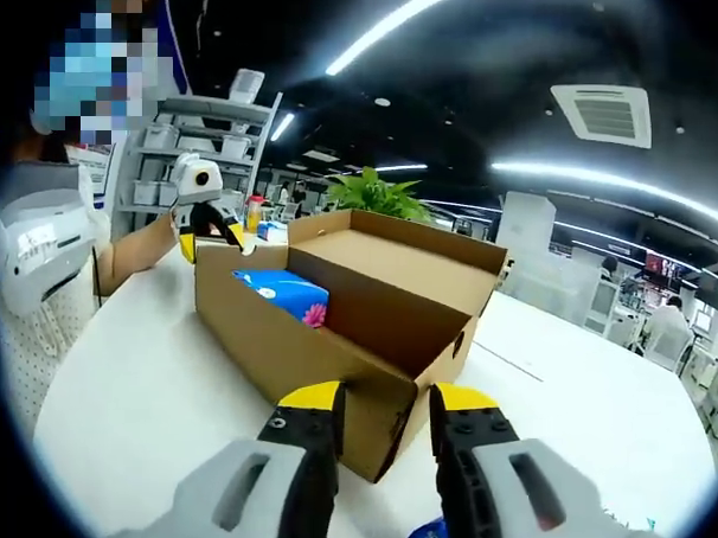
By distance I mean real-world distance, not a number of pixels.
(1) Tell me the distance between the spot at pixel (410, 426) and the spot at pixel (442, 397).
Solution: distance from the spot at pixel (410, 426) to the spot at pixel (442, 397) is roughly 3.7 centimeters
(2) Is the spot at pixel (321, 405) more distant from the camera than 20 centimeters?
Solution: No.
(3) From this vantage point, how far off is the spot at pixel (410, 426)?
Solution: From the viewpoint of this photo, the spot at pixel (410, 426) is 11.0 centimeters away.
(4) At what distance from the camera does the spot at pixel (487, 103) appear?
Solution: In camera coordinates, the spot at pixel (487, 103) has a depth of 209.3 centimeters.
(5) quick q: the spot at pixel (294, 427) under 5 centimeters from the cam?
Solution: No.
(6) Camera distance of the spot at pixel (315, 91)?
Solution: From the lens, the spot at pixel (315, 91) is about 290.6 centimeters away.
